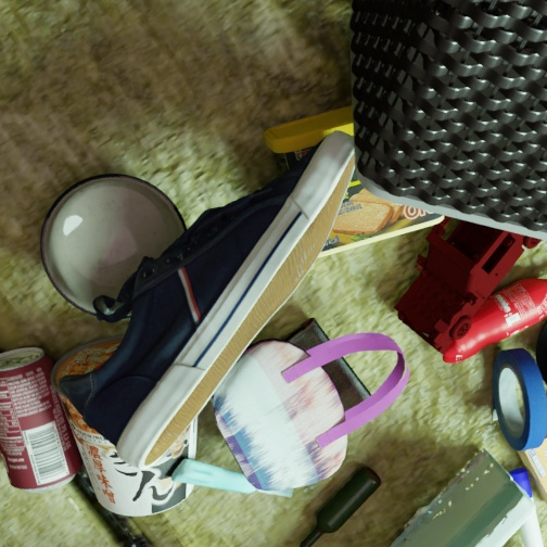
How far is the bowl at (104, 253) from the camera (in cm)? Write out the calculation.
Edge pixels: (55, 289), (160, 189)
Physical span across the view ≈ 11.8 cm
Apparent span = √((160 - 55)² + (289 - 189)²) = 145 px
Focal length ≈ 1000 px
Depth = focal length · physical span / apparent span = 1000 · 11.8 / 145 = 81.4 cm
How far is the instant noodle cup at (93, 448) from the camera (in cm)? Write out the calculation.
Edge pixels: (100, 339), (165, 511)
Physical span across the view ≈ 15.6 cm
Apparent span = √((165 - 100)² + (511 - 339)²) = 184 px
Depth = focal length · physical span / apparent span = 1000 · 15.6 / 184 = 84.8 cm
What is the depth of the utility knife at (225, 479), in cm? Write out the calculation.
Edge pixels: (174, 468), (292, 490)
Physical span across the view ≈ 10.7 cm
Apparent span = √((292 - 174)² + (490 - 468)²) = 120 px
Depth = focal length · physical span / apparent span = 1000 · 10.7 / 120 = 89.2 cm
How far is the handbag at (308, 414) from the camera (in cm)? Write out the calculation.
Edge pixels: (214, 394), (400, 394)
Physical span across the view ≈ 16.2 cm
Apparent span = 400 - 214 = 186 px
Depth = focal length · physical span / apparent span = 1000 · 16.2 / 186 = 87.1 cm
